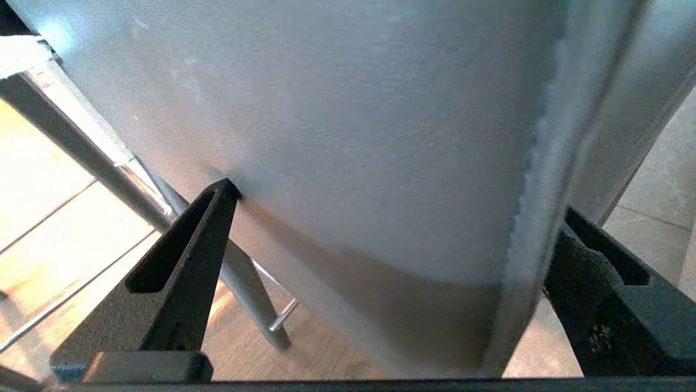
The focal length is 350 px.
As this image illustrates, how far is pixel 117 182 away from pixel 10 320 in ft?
1.741

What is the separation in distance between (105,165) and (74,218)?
1.879 ft

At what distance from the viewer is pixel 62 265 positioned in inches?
37.51

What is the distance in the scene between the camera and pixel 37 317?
84.2cm

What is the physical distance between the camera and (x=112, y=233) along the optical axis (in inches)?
39.57

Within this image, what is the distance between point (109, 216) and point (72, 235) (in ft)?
0.364

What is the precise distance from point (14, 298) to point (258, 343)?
2.309 feet

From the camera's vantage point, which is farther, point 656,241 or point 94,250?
point 94,250

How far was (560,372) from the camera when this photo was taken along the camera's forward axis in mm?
647

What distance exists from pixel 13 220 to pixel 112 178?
0.745m

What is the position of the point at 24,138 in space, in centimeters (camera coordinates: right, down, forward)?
(-137.9, -24.3, 144.5)

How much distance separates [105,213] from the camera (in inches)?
41.79

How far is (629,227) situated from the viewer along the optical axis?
0.808 metres

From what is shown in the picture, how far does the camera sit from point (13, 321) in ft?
2.826

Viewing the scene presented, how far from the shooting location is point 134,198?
0.735 m

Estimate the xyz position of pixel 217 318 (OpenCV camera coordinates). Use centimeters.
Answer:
(-31.2, 27.9, 80.0)

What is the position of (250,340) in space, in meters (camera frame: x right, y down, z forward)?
(-0.222, 0.311, 0.755)

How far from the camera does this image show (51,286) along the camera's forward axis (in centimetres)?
91.2

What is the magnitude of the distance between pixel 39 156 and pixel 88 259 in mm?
696
